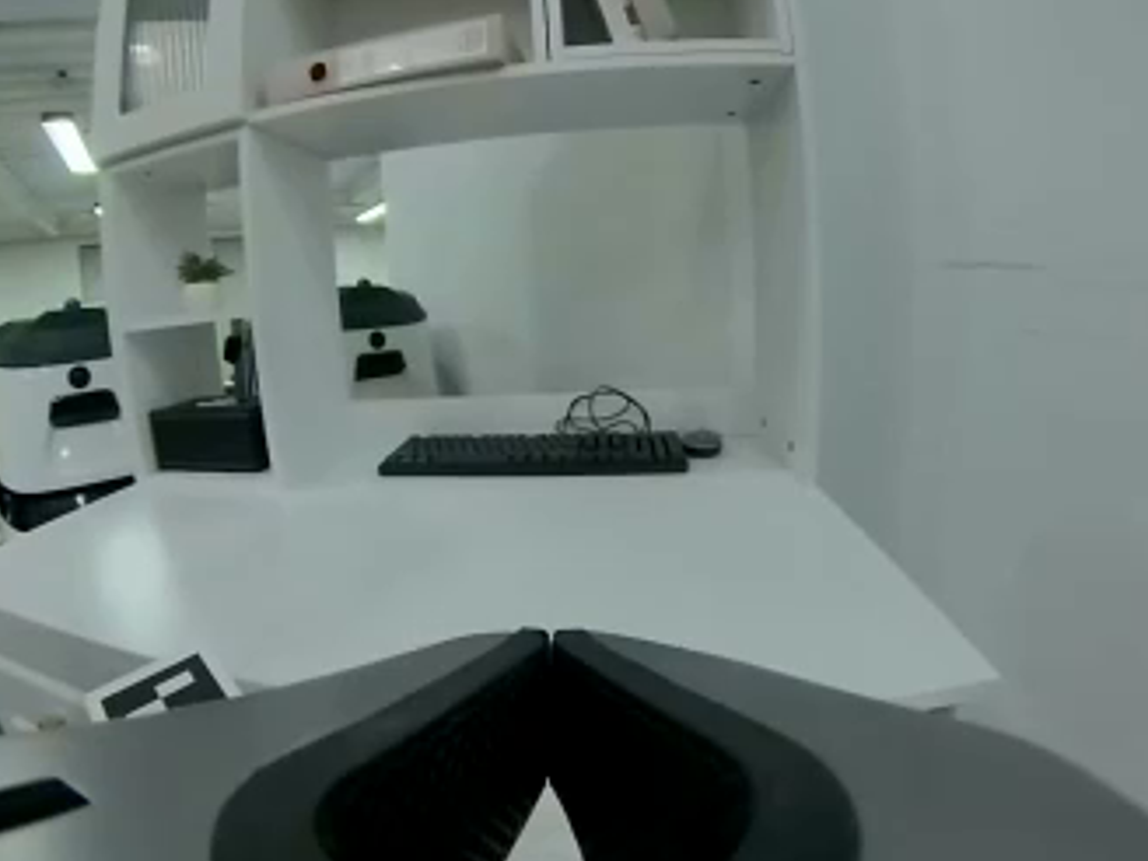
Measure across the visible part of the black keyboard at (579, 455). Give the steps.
Physical size ≈ 41.2 cm
Edge pixels: (390, 455), (684, 455)
Size in pixels = 684 − 390 = 294 px
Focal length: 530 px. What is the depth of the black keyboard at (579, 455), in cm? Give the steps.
Depth = focal length × physical size ÷ size in pixels = 530 × 41.2 ÷ 294 = 74.3 cm
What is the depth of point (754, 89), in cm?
59.8
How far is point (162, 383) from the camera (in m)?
0.72
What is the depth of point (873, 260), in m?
0.70
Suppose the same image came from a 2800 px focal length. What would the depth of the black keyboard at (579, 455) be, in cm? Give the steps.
Depth = focal length × physical size ÷ size in pixels = 2800 × 41.2 ÷ 294 = 392.4 cm
